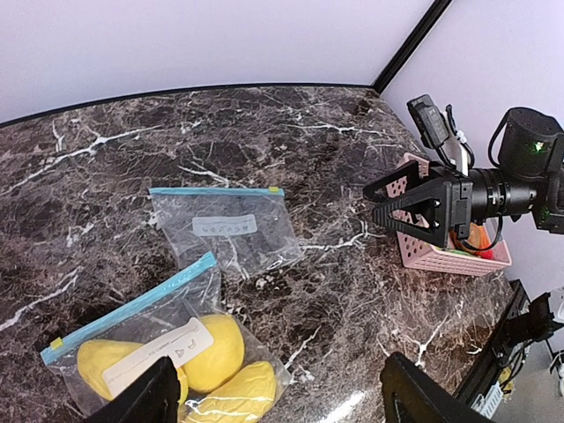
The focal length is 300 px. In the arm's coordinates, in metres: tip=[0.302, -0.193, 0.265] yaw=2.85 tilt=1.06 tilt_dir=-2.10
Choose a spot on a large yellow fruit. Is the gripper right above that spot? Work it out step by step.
Large yellow fruit: at (214, 366)
Where the gripper would land: (197, 382)
Gap right in the picture ≈ 0.015 m
Gap up in the picture ≈ 0.017 m
Picture right, in the arm's axes = (cos(yaw), sin(yaw)) = (cos(2.85), sin(2.85)) = (-0.958, 0.287)
Picture up, in the arm's axes = (-sin(yaw), cos(yaw)) = (-0.287, -0.958)
Move = gap right × picture right + gap up × picture up = 0.015 × (-0.958, 0.287) + 0.017 × (-0.287, -0.958) = (-0.019, -0.012) m
Goal = tip + move = (0.302, -0.193) + (-0.019, -0.012) = (0.283, -0.205) m
Length of the move = √((-0.019)² + (-0.012)²) = 0.022 m
Lined up (within 0.02 m)? 0.022 ≥ 0.02, so no
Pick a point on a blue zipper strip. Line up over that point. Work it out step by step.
Blue zipper strip: at (92, 330)
Where the gripper would land: (197, 382)
Gap right in the picture ≈ -0.112 m
Gap up in the picture ≈ 0.038 m
Picture right, in the arm's axes = (cos(yaw), sin(yaw)) = (cos(2.85), sin(2.85)) = (-0.958, 0.287)
Picture up, in the arm's axes = (-sin(yaw), cos(yaw)) = (-0.287, -0.958)
Move = gap right × picture right + gap up × picture up = -0.112 × (-0.958, 0.287) + 0.038 × (-0.287, -0.958) = (0.096, -0.069) m
Goal = tip + move = (0.302, -0.193) + (0.096, -0.069) = (0.398, -0.262) m
Length of the move = √(0.096² + (-0.069)²) = 0.118 m
Lined up before the move (within 0.02 m)? 0.118 ≥ 0.02, so no
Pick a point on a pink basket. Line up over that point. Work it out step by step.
Pink basket: at (419, 255)
Where the gripper would land: (197, 382)
Gap right in the picture ≈ 0.334 m
Gap up in the picture ≈ 0.188 m
Picture right, in the arm's axes = (cos(yaw), sin(yaw)) = (cos(2.85), sin(2.85)) = (-0.958, 0.287)
Picture up, in the arm's axes = (-sin(yaw), cos(yaw)) = (-0.287, -0.958)
Move = gap right × picture right + gap up × picture up = 0.334 × (-0.958, 0.287) + 0.188 × (-0.287, -0.958) = (-0.374, -0.084) m
Goal = tip + move = (0.302, -0.193) + (-0.374, -0.084) = (-0.072, -0.277) m
Length of the move = √((-0.374)² + (-0.084)²) = 0.383 m
Lined up before the move (within 0.02 m)? 0.383 ≥ 0.02, so no
